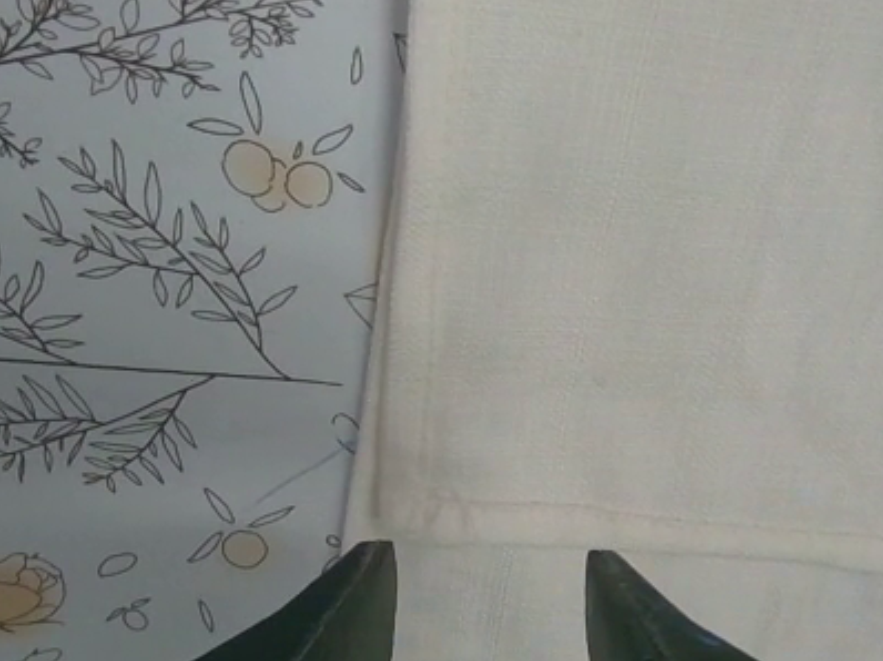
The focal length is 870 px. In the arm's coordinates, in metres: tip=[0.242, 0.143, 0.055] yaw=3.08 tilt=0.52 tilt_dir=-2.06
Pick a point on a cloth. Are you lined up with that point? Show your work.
Cloth: pixel (806, 296)
Spot straight below the gripper: (445, 470)
Error right in the picture ≈ 0.080 m
Error up in the picture ≈ 0.034 m
Picture right, in the arm's axes = (cos(yaw), sin(yaw)) = (cos(3.08), sin(3.08)) = (-0.998, 0.062)
Picture up, in the arm's axes = (-sin(yaw), cos(yaw)) = (-0.062, -0.998)
Move = error right × picture right + error up × picture up = 0.080 × (-0.998, 0.062) + 0.034 × (-0.062, -0.998) = (-0.082, -0.029) m
Target = tip + move = (0.242, 0.143) + (-0.082, -0.029) = (0.160, 0.114) m
Length of the move = √((-0.082)² + (-0.029)²) = 0.087 m
Lined up (within 0.02 m)? 0.087 ≥ 0.02, so no
